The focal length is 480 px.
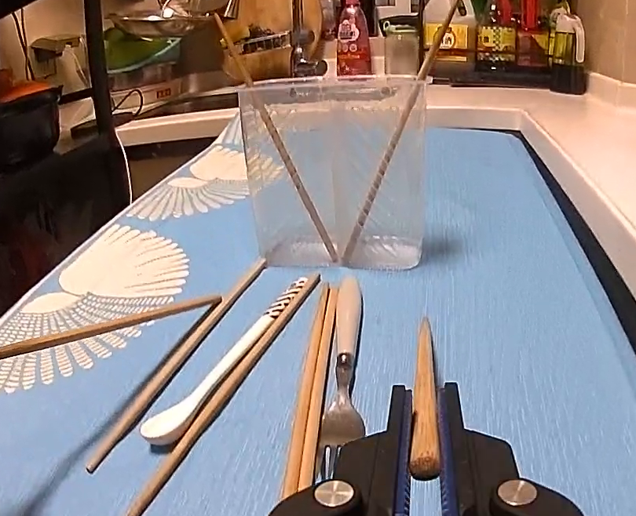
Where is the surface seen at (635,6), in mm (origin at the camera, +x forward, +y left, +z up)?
(696, -584, 513)

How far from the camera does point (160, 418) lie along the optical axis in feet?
0.82

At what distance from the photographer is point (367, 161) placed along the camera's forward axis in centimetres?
37.0

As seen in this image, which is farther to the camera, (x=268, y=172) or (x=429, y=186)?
(x=429, y=186)

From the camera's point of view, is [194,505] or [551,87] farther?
[551,87]

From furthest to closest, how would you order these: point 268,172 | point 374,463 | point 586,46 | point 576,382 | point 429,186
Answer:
point 586,46, point 429,186, point 268,172, point 576,382, point 374,463

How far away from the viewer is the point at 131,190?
1.01 meters

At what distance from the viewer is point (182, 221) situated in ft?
1.77

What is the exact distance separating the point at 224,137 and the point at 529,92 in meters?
0.69

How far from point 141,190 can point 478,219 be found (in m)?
0.78

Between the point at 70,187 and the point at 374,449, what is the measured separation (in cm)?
97.0

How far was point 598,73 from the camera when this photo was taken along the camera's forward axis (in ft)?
2.98

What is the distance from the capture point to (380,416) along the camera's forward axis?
0.815 feet

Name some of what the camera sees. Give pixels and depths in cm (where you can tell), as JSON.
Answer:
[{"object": "clear plastic container", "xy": [338, 171]}, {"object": "white spoon", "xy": [220, 375], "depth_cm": 28.7}, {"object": "fork", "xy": [345, 367], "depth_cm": 27.9}, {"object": "blue patterned cloth", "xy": [542, 320], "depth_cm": 30.2}]

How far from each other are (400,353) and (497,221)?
8.73 inches

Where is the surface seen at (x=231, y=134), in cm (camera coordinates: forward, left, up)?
(81.3, 15.6, 21.2)

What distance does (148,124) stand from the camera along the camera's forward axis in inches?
37.52

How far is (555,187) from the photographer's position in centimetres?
50.7
